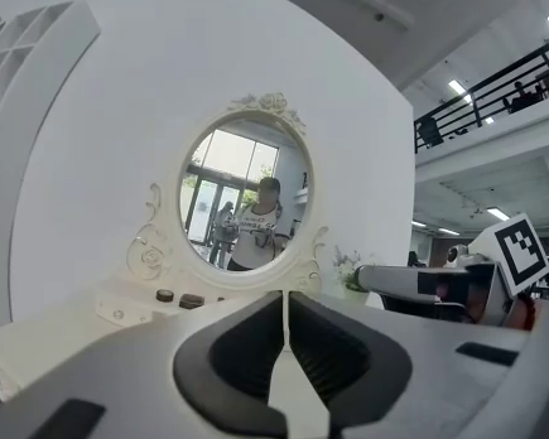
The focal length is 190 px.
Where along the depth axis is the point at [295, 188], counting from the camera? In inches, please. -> 28.3 inches
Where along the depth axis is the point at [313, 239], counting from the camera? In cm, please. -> 69.2 centimetres
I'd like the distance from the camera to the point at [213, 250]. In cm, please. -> 62.5 centimetres
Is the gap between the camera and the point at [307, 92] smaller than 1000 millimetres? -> yes
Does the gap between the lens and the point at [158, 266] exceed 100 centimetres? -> no
